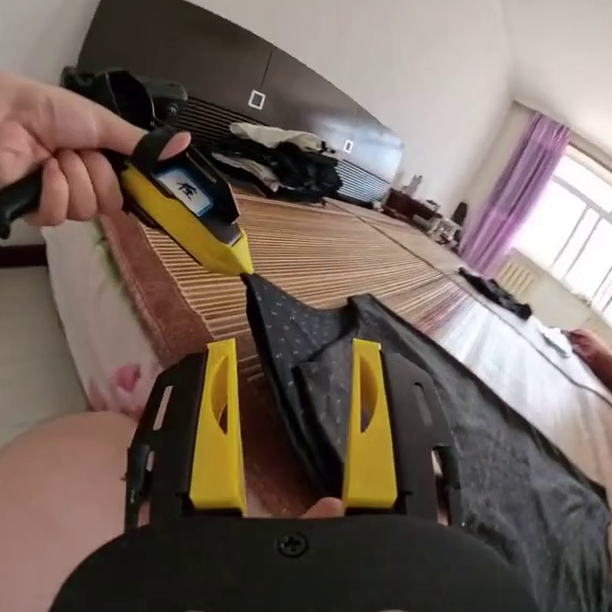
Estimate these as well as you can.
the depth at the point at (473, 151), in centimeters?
About 318.6 cm.

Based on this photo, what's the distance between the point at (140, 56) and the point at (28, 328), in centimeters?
About 104.2 cm.

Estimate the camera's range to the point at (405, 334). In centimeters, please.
About 54.4 cm.

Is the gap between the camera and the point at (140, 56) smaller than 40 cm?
No.

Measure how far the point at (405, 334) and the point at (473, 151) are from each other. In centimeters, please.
About 385.0 cm.

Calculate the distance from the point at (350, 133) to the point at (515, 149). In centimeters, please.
About 326.3 cm.

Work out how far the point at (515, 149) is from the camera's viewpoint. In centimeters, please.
About 324.0 cm.

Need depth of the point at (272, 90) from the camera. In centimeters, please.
About 114.9 cm.

